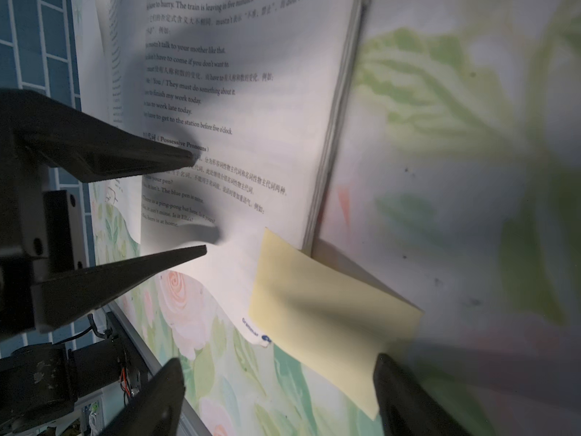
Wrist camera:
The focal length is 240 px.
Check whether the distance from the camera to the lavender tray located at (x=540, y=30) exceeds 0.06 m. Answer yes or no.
Not in frame

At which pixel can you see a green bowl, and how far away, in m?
No green bowl visible

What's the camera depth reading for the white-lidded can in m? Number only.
Not in frame

